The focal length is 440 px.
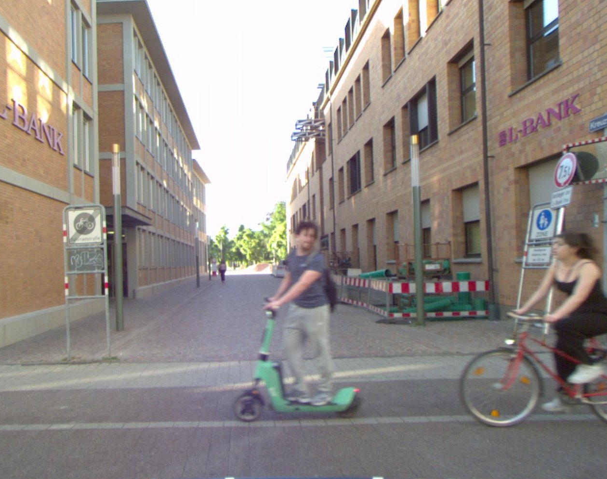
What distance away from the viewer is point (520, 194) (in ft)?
35.4

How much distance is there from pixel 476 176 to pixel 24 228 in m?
11.3

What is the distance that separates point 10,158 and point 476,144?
11.3 m

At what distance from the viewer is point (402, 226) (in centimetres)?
1782

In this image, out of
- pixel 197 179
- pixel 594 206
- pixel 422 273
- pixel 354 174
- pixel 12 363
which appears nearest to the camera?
pixel 12 363

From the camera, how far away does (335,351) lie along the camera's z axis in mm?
4251

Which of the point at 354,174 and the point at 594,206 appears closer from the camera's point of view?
the point at 594,206

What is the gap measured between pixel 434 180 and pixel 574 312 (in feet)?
35.9

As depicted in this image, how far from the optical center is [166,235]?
27361 mm

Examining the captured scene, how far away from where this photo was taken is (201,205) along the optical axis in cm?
5371

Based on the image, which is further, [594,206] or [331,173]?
[331,173]

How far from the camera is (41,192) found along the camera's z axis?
1000 centimetres

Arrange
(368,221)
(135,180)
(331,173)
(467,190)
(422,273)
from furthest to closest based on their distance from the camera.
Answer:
(331,173) > (368,221) > (135,180) > (467,190) > (422,273)

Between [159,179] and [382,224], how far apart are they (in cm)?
1341

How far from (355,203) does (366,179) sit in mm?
2286

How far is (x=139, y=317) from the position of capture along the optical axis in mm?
13082

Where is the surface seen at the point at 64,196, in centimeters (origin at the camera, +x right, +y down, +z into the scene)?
(-677, -122, 1143)

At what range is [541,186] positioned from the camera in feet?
34.3

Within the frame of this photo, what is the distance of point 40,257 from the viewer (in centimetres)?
1000

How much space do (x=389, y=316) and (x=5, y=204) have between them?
10.3 metres

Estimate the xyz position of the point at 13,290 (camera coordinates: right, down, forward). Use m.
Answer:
(-6.36, 1.11, 8.61)

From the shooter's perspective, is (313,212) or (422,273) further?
(313,212)

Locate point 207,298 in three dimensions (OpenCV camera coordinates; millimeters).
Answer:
(-4523, 2716, 19440)
